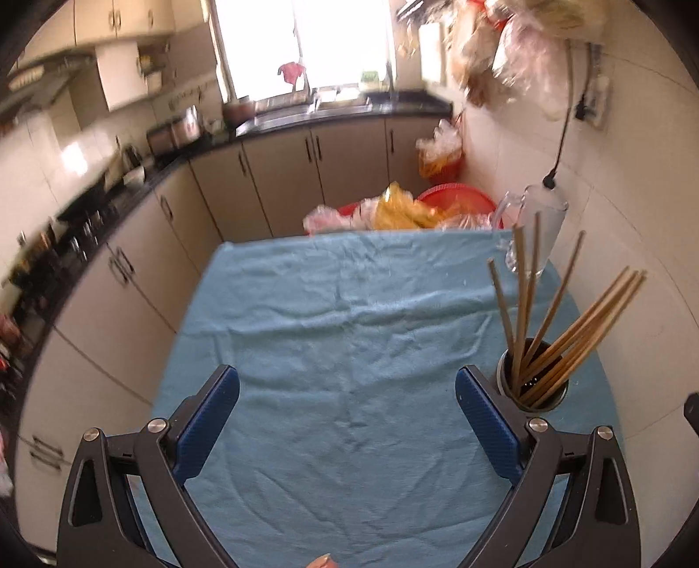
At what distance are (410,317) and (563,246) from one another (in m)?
0.48

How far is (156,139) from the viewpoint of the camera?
106.7cm

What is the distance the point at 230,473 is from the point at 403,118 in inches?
55.87

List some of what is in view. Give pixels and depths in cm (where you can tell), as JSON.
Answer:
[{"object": "blue cloth", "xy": [342, 332], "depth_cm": 38.2}, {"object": "clear glass mug", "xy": [551, 221]}, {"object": "dark round holder", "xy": [533, 385], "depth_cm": 23.2}]

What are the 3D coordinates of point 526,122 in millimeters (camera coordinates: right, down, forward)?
(496, -459, 538)

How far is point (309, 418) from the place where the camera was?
298mm

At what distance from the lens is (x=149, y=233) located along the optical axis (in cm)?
96.1

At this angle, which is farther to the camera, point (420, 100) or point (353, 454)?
point (420, 100)

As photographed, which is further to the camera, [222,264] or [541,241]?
[222,264]

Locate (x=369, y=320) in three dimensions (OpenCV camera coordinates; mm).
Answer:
(29, 53, 391)

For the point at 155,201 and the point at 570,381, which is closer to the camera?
the point at 570,381

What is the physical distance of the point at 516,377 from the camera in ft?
0.71

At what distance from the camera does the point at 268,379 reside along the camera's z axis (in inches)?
13.32

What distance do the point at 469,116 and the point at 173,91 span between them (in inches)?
76.47

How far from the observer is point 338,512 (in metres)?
0.21

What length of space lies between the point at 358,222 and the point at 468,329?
58.1 centimetres

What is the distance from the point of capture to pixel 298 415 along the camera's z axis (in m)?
0.30

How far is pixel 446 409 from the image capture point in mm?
289
